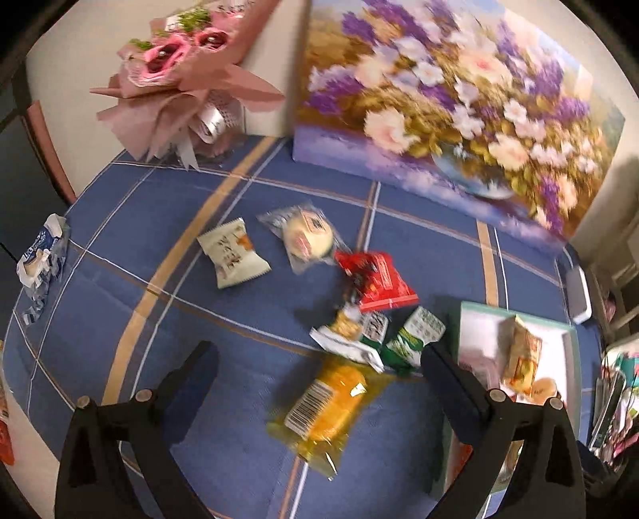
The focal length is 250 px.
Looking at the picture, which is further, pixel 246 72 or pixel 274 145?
pixel 274 145

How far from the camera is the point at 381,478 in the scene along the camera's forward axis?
0.577ft

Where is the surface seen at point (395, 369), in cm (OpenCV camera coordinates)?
(8.1, 10.0, 23.3)

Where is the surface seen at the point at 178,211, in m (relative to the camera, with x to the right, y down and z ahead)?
(-0.218, -0.097, 0.329)

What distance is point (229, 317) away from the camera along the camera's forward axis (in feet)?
0.834

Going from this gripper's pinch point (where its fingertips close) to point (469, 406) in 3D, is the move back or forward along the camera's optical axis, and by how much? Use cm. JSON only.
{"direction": "back", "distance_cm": 6.6}

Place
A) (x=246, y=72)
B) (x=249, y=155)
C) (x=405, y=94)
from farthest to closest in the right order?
(x=249, y=155) → (x=405, y=94) → (x=246, y=72)

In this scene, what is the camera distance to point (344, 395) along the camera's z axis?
0.188 metres

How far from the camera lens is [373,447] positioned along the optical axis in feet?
0.637

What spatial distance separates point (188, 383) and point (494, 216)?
1.599 feet

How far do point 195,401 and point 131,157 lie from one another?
24.62 inches

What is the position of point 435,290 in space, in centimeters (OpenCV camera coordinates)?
(15.1, 2.1, 29.2)

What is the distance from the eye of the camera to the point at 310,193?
1.192ft

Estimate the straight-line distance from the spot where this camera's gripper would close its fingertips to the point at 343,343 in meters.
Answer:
0.077

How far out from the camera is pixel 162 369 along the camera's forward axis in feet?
0.700

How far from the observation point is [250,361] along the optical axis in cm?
23.2

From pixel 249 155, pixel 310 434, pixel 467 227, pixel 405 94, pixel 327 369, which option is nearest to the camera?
pixel 310 434

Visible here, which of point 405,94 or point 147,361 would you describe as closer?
point 147,361

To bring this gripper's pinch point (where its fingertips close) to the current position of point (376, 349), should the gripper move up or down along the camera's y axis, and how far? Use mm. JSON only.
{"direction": "down", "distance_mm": 31}

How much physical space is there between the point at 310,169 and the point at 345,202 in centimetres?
9.9

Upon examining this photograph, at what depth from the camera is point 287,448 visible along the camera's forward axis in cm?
19.0

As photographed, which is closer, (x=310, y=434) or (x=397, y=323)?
(x=310, y=434)

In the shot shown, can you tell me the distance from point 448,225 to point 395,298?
206mm

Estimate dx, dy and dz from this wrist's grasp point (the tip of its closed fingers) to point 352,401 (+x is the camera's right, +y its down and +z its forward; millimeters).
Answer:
(30, 74, 58)

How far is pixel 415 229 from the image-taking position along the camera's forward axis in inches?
13.53

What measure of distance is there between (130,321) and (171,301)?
0.067 meters

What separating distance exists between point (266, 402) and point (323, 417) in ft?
0.217
